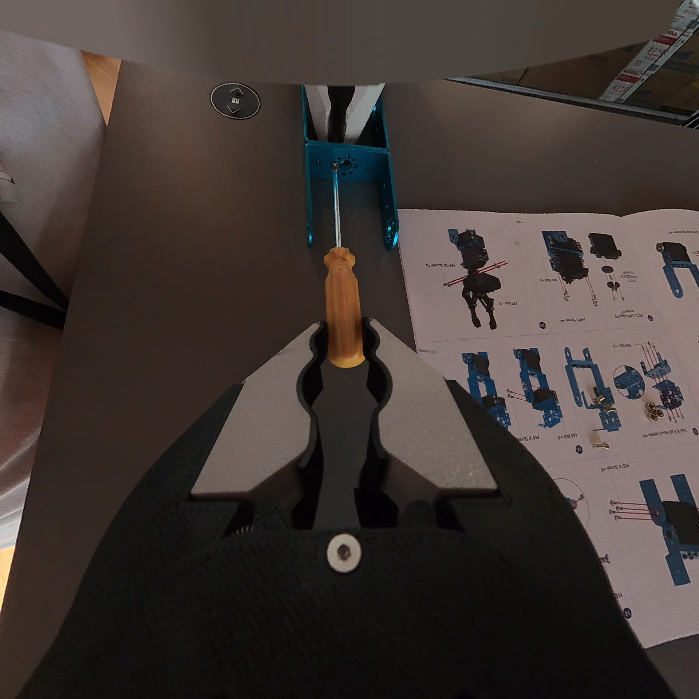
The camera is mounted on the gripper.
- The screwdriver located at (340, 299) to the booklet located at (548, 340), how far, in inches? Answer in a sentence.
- It's about 6.2 in.
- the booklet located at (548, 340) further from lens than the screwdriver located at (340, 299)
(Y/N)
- Y
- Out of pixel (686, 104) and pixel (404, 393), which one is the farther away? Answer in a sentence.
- It would be pixel (686, 104).
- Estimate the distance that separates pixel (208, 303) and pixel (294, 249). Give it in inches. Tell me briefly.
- roughly 2.5 in
